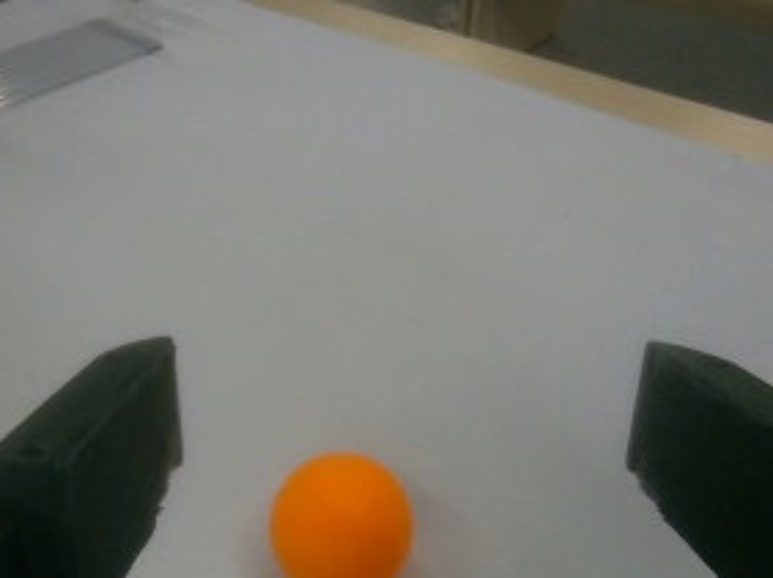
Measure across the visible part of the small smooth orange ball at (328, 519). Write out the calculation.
Physical size ≈ 3.9 cm
Edge pixels: (277, 494), (405, 558)
Size in pixels = √((405 − 277)² + (558 − 494)²) = 143 px
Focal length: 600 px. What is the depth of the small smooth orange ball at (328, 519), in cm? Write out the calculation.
Distance from the camera = focal length × physical size / size in pixels = 600 × 3.9 / 143 = 16.4 cm
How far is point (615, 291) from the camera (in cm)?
26.5
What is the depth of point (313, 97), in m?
0.401
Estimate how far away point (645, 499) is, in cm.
19.8
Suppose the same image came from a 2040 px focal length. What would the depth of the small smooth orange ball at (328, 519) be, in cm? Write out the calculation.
Distance from the camera = focal length × physical size / size in pixels = 2040 × 3.9 / 143 = 55.6 cm
